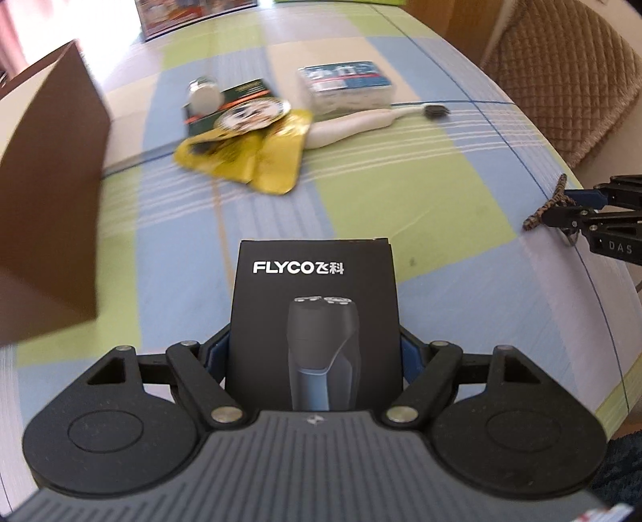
(1) Now determine: the spot at pixel <545, 115> or the shaver box near <315, 317>, which is farther from the camera?
Solution: spot at pixel <545, 115>
(2) Tell me the distance between the camera and the spot at pixel <422, 126>. [cm]
Solution: 26.1
(3) What's the depth of the spot at pixel <401, 201> in this frame (cm)?
Solution: 21.9
(4) Length of the straight line joining the spot at pixel <344, 383> and the shaver box near <315, 317> (cm)?
Solution: 3.0
(5) Estimate how far the spot at pixel <524, 335> lies from the spot at pixel <401, 201> in the physical scene. [cm]
Solution: 13.9
(6) What's the camera depth reading for the spot at pixel <565, 332> (cm)?
Solution: 16.9
(7) If I'm looking through this camera, how far away is the spot at pixel <100, 186> (cm)?
Solution: 22.2
(8) Estimate how far from the lens the spot at pixel <344, 383> is. [cm]
Solution: 10.8
